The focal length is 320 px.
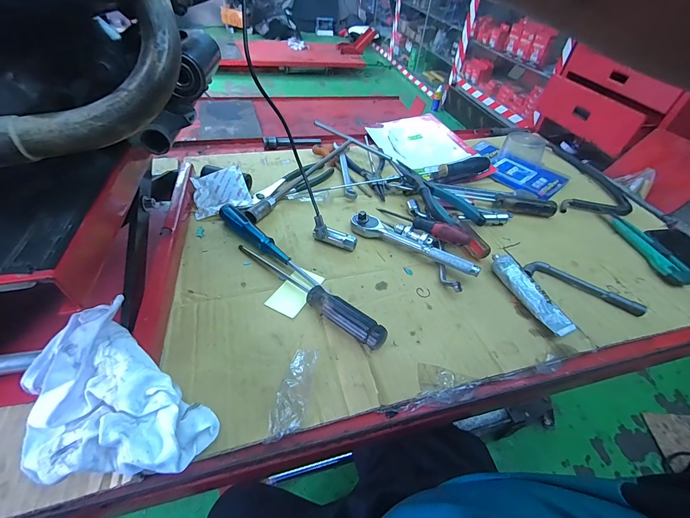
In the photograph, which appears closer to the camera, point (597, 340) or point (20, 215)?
point (20, 215)

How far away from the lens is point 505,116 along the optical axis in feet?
6.831

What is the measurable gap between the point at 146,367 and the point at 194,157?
1.503ft

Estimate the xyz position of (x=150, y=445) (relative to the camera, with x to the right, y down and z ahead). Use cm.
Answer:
(-14.4, 13.9, 23.5)

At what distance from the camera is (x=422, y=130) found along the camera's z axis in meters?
0.742

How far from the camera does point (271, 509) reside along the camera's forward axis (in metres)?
0.547

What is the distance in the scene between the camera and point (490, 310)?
0.398 metres

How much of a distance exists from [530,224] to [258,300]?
0.454 meters

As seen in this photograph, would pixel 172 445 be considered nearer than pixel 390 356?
Yes

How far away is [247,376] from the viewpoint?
31.6 cm

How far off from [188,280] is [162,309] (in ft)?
0.176

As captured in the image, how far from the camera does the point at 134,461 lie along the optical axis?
229mm

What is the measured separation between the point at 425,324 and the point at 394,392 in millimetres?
96

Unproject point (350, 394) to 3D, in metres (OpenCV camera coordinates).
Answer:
(0.006, 0.132, 0.308)

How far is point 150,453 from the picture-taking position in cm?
23.2

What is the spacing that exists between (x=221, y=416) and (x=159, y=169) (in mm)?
476

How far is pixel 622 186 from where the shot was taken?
0.659 metres

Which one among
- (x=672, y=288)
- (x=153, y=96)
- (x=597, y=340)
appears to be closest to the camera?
(x=153, y=96)

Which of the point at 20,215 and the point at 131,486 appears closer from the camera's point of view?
the point at 20,215

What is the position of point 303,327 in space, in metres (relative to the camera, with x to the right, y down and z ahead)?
(-0.047, 0.079, 0.361)

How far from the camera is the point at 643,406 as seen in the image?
3.586 ft

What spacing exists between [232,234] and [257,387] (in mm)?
236

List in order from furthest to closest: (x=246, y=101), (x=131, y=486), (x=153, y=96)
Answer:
(x=246, y=101), (x=131, y=486), (x=153, y=96)
